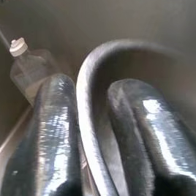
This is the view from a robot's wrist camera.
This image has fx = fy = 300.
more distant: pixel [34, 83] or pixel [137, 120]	Pixel [34, 83]
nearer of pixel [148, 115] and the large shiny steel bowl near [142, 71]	Pixel [148, 115]
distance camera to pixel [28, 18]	48.9 cm
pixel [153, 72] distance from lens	18.6 cm
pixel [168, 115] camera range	7.3 cm
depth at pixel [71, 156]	6.2 cm
